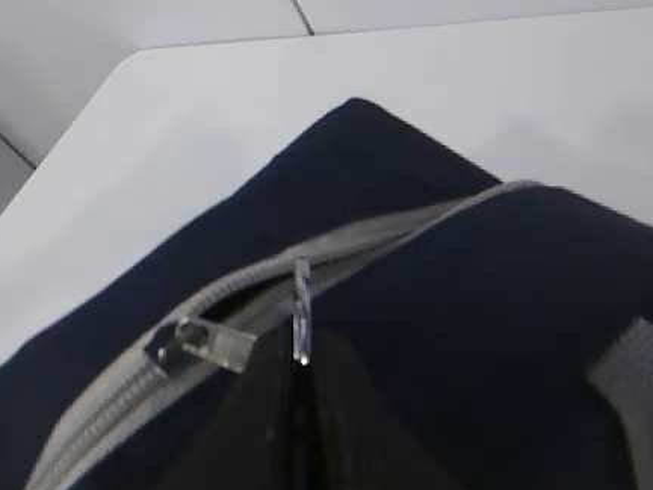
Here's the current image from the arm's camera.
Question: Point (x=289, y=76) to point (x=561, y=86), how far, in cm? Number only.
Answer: 24.5

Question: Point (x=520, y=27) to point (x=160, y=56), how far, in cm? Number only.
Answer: 39.2

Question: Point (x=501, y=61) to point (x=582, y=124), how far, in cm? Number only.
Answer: 9.6

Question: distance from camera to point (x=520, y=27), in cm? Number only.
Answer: 54.9

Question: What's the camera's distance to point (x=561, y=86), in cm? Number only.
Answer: 49.6

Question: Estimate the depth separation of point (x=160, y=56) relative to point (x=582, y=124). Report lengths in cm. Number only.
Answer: 30.7

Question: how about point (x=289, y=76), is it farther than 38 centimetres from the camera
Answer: yes

